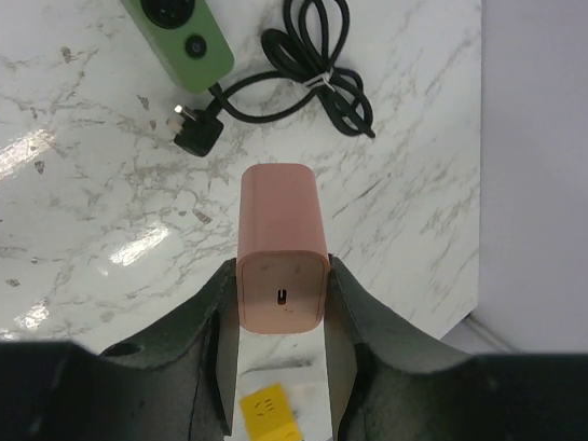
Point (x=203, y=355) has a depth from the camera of 3.3 in.
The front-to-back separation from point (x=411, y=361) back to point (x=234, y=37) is 11.1 in.
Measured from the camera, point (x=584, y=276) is 24.5 in away.
